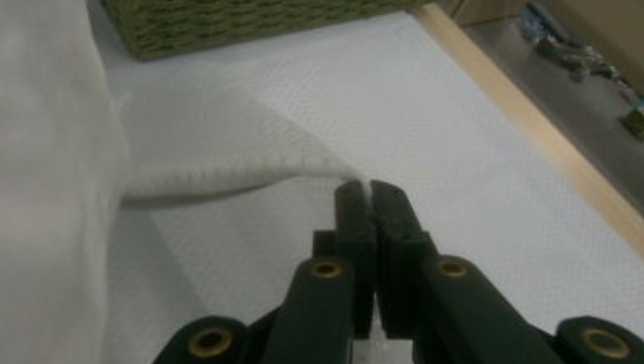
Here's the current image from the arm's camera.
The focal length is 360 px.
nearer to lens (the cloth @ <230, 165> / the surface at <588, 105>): the cloth @ <230, 165>
